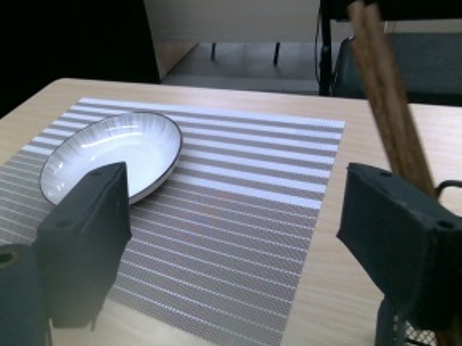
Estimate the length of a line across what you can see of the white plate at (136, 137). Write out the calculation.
True size ≈ 17.1 cm
Edge pixels: (48, 157), (176, 157)
Apparent size = 176 − 48 = 128 px
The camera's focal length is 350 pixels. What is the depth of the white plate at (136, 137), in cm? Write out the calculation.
Distance from the camera = focal length × true size ÷ apparent size = 350 × 17.1 ÷ 128 = 46.8 cm
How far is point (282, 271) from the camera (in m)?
0.298
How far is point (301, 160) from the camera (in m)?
0.397
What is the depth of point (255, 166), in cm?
40.2
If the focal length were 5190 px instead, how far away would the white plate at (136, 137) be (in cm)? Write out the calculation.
Distance from the camera = focal length × true size ÷ apparent size = 5190 × 17.1 ÷ 128 = 693.4 cm
